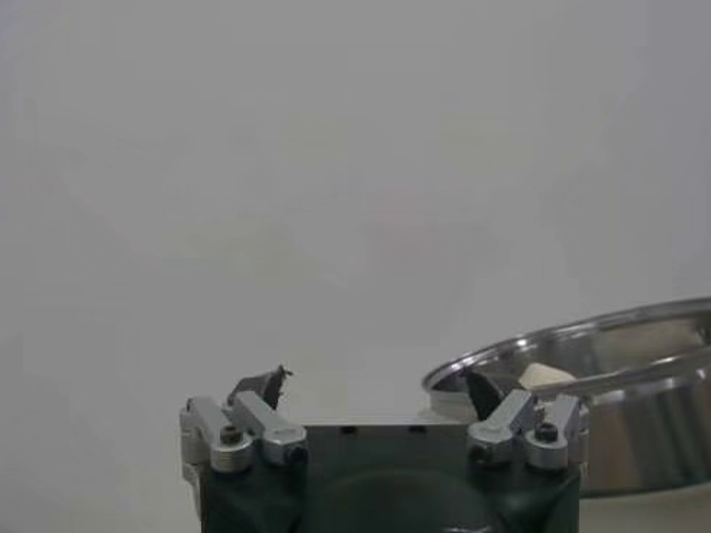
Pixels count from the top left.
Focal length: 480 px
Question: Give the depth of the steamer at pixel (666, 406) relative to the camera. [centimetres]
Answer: 28.2 cm

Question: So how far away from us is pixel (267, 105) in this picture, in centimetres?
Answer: 70.1 cm

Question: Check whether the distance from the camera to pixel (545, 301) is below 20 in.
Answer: no

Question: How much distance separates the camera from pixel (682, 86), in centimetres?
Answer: 81.9 cm

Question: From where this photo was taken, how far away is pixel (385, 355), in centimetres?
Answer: 69.4 cm

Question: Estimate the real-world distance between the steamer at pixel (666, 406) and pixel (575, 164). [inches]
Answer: 22.6 in

